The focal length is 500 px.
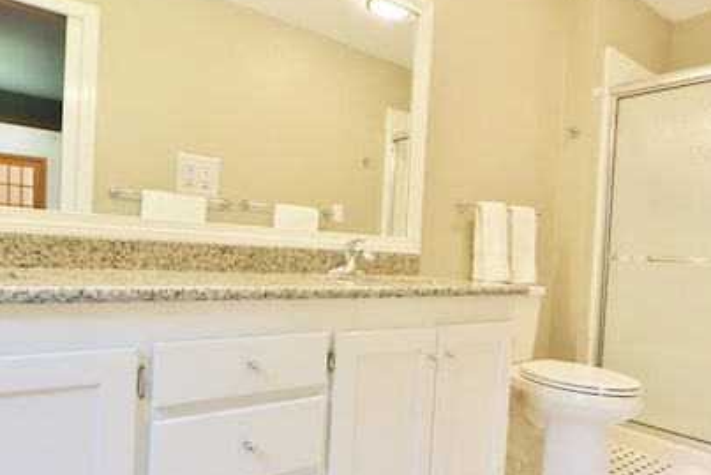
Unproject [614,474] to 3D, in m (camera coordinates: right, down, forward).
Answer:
(1.10, 1.00, 1.96)

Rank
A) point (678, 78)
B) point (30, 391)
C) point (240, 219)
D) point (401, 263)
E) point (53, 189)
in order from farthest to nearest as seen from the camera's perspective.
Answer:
point (678, 78), point (401, 263), point (240, 219), point (53, 189), point (30, 391)

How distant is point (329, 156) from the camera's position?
69.1 inches

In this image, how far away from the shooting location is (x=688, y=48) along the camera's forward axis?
268 cm

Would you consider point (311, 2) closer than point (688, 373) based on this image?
Yes

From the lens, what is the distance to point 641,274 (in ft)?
7.56

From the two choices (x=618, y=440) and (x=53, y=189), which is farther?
(x=618, y=440)

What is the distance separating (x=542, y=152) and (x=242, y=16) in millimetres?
1481

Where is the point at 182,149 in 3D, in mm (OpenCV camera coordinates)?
(-466, -240, 1493)

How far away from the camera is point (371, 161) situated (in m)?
1.84

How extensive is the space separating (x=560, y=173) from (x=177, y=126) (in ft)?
5.83

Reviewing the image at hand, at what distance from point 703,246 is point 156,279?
2228 millimetres

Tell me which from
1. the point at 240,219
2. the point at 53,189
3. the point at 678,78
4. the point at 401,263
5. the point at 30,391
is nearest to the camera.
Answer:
the point at 30,391

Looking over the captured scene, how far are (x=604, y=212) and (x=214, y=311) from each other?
2.08 metres

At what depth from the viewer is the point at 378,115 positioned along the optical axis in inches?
73.2

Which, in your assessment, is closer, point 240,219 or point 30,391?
point 30,391

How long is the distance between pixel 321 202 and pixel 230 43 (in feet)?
1.76

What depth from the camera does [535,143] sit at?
2346mm

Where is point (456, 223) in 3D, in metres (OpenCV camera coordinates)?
(0.43, -0.06, 2.06)

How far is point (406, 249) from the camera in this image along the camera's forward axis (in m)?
1.90

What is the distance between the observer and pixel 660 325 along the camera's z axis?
2232 millimetres

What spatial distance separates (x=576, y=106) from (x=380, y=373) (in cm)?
183

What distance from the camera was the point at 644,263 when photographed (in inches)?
90.5
